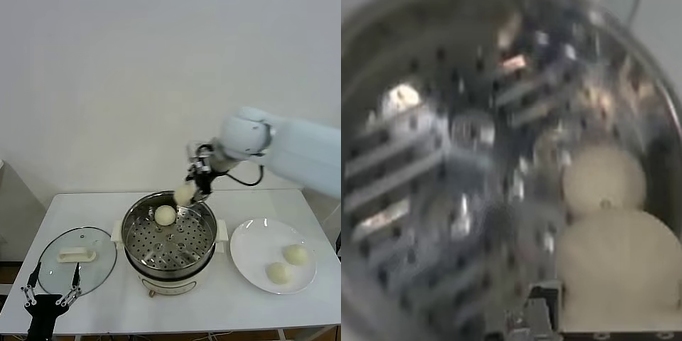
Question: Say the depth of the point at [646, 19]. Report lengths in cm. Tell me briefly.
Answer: Roughly 62.5 cm.

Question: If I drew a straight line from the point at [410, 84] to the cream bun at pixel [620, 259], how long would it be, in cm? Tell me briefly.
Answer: approx 25.1 cm

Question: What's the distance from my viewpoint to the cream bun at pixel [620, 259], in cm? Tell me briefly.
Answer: The camera is 22.0 cm from the cream bun at pixel [620, 259].

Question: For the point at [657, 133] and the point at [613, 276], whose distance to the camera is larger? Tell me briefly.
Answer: The point at [657, 133] is the farther one.

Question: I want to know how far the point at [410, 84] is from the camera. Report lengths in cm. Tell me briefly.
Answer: Roughly 39.5 cm.

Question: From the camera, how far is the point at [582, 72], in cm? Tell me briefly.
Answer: It's 39.8 cm away.

